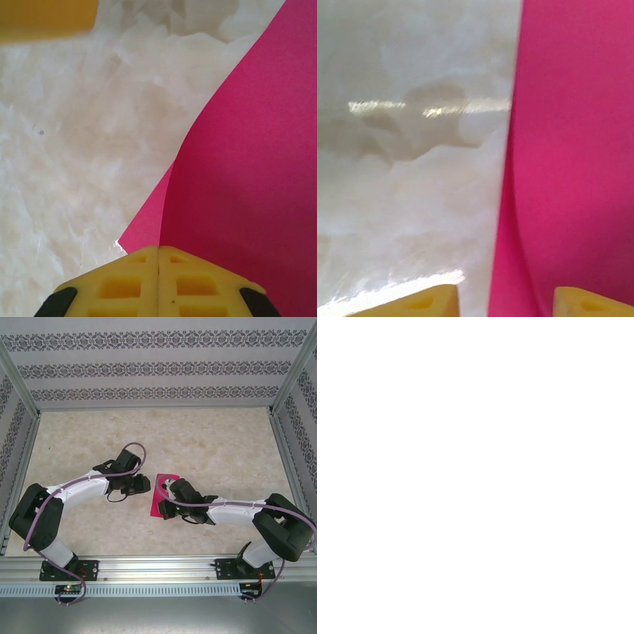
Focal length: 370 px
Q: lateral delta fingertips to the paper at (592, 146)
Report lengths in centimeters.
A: Maybe 4.0 centimeters to the right.
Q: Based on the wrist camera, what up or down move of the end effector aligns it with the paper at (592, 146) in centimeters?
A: Approximately 0.3 centimeters up.
